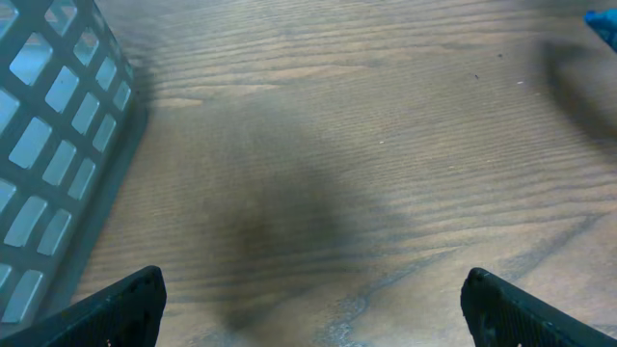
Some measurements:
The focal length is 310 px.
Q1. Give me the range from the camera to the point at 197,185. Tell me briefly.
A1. Somewhere near 25.4 centimeters.

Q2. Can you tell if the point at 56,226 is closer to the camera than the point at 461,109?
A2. Yes.

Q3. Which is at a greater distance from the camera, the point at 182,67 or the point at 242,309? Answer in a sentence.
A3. The point at 182,67 sits farther back.

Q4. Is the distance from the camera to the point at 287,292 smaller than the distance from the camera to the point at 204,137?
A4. Yes.

